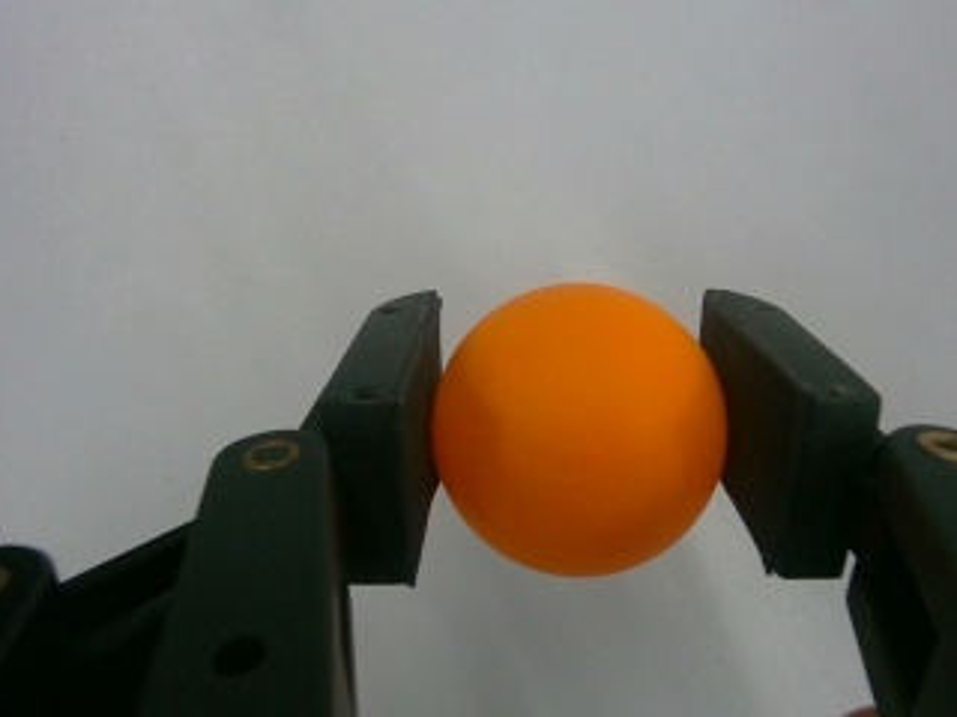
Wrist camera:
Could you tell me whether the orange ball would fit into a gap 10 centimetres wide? Yes.
